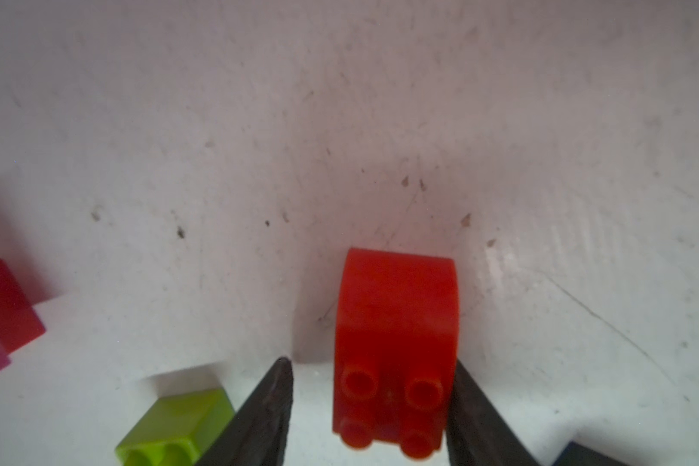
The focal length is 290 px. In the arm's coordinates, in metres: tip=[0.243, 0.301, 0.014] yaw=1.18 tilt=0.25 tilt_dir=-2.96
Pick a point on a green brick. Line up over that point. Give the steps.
Green brick: pixel (182, 424)
Spot straight below the gripper: (371, 372)
Gap right in the image: about -0.066 m
Gap up in the image: about -0.022 m
Image right, in the arm's axes = (cos(yaw), sin(yaw)) = (cos(1.18), sin(1.18)) = (0.381, 0.925)
Image up, in the arm's axes = (-sin(yaw), cos(yaw)) = (-0.925, 0.381)
Move = gap right * image right + gap up * image up = -0.066 * (0.381, 0.925) + (-0.022) * (-0.925, 0.381) = (-0.005, -0.069) m
Goal = tip + move = (0.243, 0.301) + (-0.005, -0.069) = (0.238, 0.232) m
Distance to move = sqrt((-0.005)^2 + (-0.069)^2) = 0.069 m
Lined up before moving (within 0.02 m)? 0.069 >= 0.02, so no
